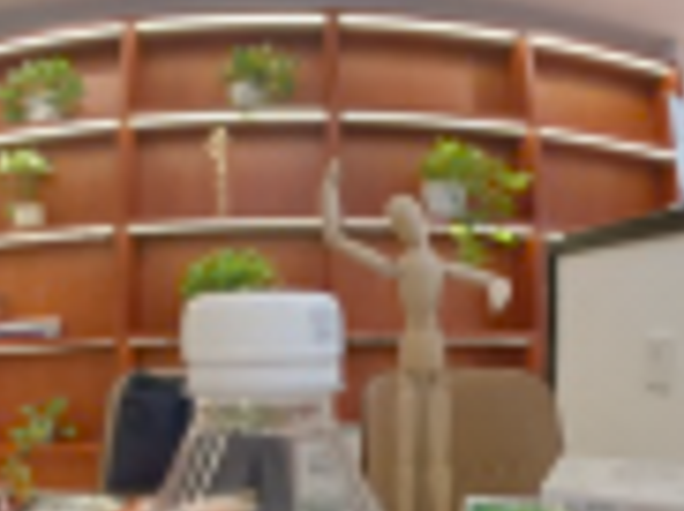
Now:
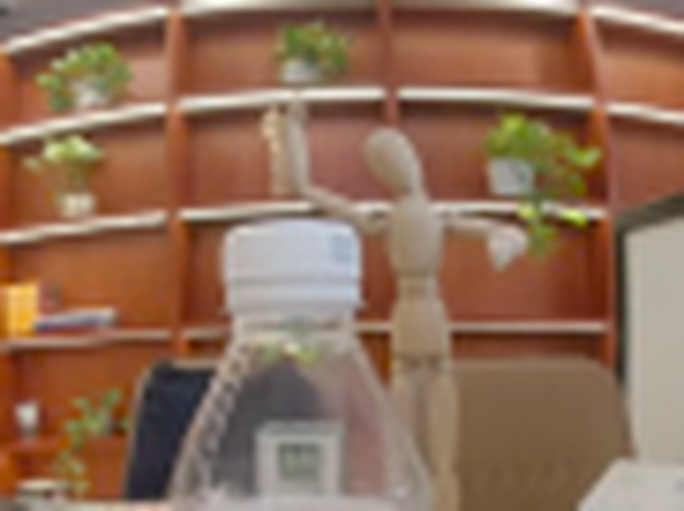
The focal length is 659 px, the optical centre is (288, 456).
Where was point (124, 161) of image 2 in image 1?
[73, 174]
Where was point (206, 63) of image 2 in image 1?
[157, 81]
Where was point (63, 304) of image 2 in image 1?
[9, 313]
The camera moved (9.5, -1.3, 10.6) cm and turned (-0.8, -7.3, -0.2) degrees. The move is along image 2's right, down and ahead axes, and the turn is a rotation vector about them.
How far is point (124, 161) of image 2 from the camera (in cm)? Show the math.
Same point in image 1: (73, 174)
Lens distortion: too large to triangulate
Depth ≈ 235.2 cm
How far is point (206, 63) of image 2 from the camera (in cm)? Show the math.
Same point in image 1: (157, 81)
Lens distortion: too large to triangulate
Depth ≈ 222.9 cm
